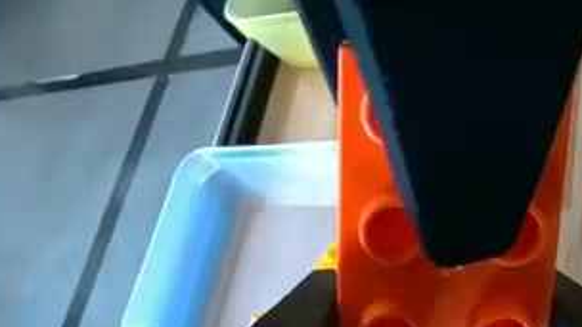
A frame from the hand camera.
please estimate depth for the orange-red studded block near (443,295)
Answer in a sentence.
The distance from the camera to the orange-red studded block near (443,295) comes out to 0.3 ft.
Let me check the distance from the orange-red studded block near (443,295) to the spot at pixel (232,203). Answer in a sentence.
The straight-line distance between the orange-red studded block near (443,295) and the spot at pixel (232,203) is 1.2 ft.
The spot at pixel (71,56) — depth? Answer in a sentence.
Seen from the camera, the spot at pixel (71,56) lies at a depth of 8.8 ft.
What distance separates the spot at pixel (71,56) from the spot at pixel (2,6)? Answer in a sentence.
From the spot at pixel (71,56) to the spot at pixel (2,6) it is 2.8 ft.
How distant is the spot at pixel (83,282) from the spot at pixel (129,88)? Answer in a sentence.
The Euclidean distance from the spot at pixel (129,88) to the spot at pixel (83,282) measures 2.4 ft.
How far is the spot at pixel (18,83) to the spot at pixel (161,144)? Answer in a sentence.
The spot at pixel (18,83) and the spot at pixel (161,144) sit about 3.7 ft from each other.
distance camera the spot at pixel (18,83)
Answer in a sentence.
The spot at pixel (18,83) has a depth from the camera of 9.3 ft.
